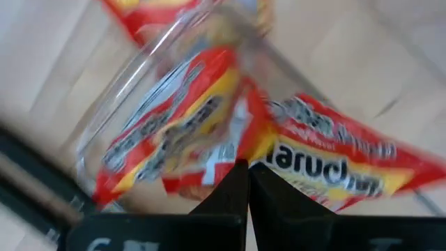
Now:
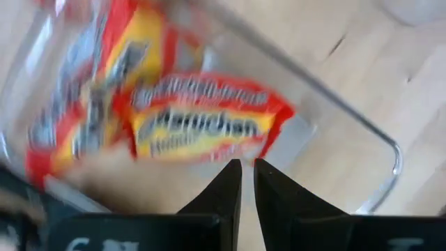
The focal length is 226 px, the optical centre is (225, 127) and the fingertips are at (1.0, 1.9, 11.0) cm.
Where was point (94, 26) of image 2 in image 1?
[181, 75]
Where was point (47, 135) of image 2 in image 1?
[117, 163]
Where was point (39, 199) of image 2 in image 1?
[82, 205]
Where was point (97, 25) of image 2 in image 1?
[186, 75]
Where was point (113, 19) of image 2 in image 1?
[202, 75]
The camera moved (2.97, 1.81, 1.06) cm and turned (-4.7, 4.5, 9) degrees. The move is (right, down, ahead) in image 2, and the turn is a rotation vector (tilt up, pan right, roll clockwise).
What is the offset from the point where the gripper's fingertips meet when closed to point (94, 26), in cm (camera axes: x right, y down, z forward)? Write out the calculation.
Same point in image 1: (181, 75)
Lens distortion: small
Without the rotation = (181, 75) rotated by (4.7, -4.5, -9) degrees = (152, 63)
Shift in x = 152 - 94 = 58 px
Pixels from centre = 152 - 225 = -73 px
Depth = (focal length × move right - pixels from centre × move ahead) / shift = (226 × 2.97 - (-73) × 1.06) / 58 = (671.22 - (-77.38)) / 58 = 748.6 / 58 = 12.9 cm
Right of the camera = (x - centre x) × depth / focal length = (94 - 225) × 12.9 / 226 = -7.5 cm
Down from the camera = (y - centre y) × depth / focal length = (26 - 127) × 12.9 / 226 = -5.8 cm
From the fingertips = (right, down, depth) - fingertips = (-7.5, -5.8, 12.9) - (1.0, 1.9, 11.0) = (-8.5, -7.7, 1.9) cm
If I closed now, would that point be between the fingertips? no
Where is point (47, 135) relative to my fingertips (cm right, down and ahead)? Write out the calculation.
Same point in image 1: (117, 163)
Lens distortion: small
Without the rotation = (117, 163) rotated by (4.7, -4.5, -9) degrees = (102, 164)
Shift in x = 102 - 47 = 55 px
Pixels from centre = 102 - 225 = -123 px
Depth = (focal length × move right - pixels from centre × move ahead) / shift = (226 × 2.97 - (-123) × 1.06) / 55 = (671.22 - (-130.38)) / 55 = 801.6 / 55 = 14.6 cm
Right of the camera = (x - centre x) × depth / focal length = (47 - 225) × 14.6 / 226 = -11.5 cm
Down from the camera = (y - centre y) × depth / focal length = (135 - 127) × 14.6 / 226 = 0.5 cm
From the fingertips = (right, down, depth) - fingertips = (-11.5, 0.5, 14.6) - (1.0, 1.9, 11.0) = (-12.5, -1.4, 3.6) cm
If I closed now, would that point be between the fingertips? no
